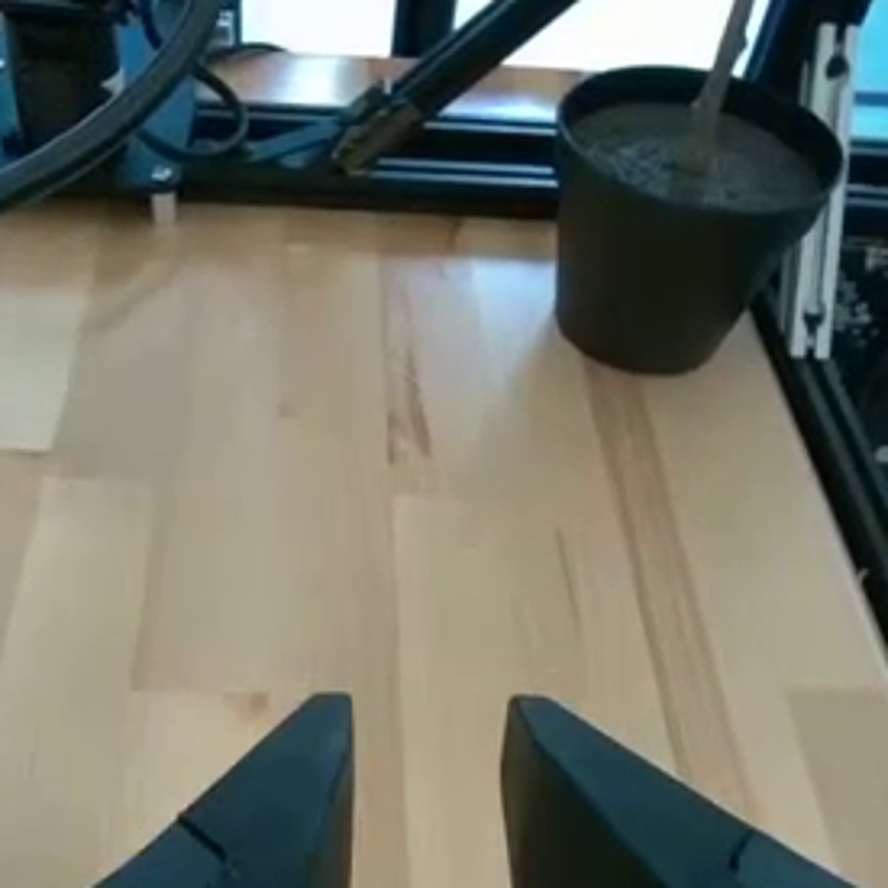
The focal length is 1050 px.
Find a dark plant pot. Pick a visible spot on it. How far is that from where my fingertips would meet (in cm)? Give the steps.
Where the fingertips would meet: pixel (432, 751), depth ≈ 11.0 cm
Dark plant pot: pixel (666, 253), depth ≈ 42.6 cm
Forward = object depth - fingertip depth = 42.6 - 11.0 = 31.6 cm
Right of the fingertips ≈ 12.5 cm
Down from the fingertips ≈ -14.8 cm
Distance = √(forward² + right² + down²) = √(31.6² + 12.5² + (-14.8)²) = 37.1 cm
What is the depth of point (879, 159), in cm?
58.1
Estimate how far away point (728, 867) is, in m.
0.068
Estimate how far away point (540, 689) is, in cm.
37.5
